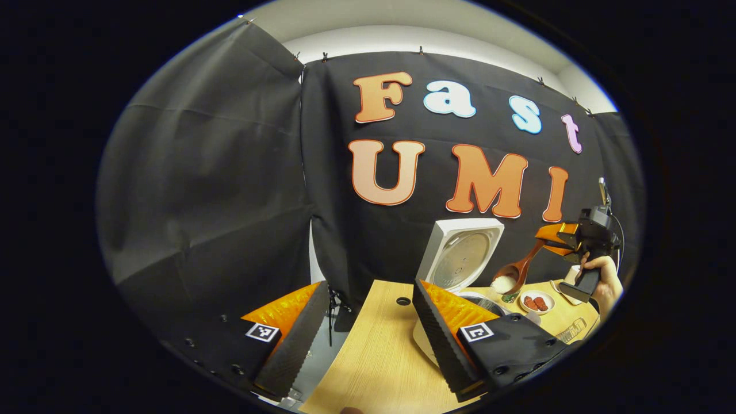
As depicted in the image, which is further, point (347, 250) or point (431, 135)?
point (347, 250)

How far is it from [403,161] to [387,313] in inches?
26.21

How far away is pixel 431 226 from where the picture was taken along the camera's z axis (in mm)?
742

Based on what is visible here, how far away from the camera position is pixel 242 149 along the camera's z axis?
0.470m

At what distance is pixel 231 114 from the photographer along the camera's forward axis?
0.389 meters

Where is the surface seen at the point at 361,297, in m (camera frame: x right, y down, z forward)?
(-0.044, 0.634, 1.029)

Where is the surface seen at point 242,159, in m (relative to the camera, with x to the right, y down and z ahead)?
(-0.407, -0.180, 0.475)

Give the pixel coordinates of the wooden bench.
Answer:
[374, 356]

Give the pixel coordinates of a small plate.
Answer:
(536,301)

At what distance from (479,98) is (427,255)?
794mm

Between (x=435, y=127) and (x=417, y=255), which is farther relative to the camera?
(x=417, y=255)

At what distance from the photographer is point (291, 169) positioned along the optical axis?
0.745 metres

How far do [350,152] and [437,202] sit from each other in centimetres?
45.9

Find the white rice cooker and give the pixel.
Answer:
(460, 259)

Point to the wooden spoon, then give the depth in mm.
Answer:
[514,273], 279 mm

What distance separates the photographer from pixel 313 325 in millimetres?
96

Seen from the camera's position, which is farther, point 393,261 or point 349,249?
point 349,249

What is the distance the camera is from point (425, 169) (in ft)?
2.294

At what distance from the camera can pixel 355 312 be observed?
1.046 metres

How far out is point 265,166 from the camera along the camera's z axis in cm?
58.5

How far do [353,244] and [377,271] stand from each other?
208 mm
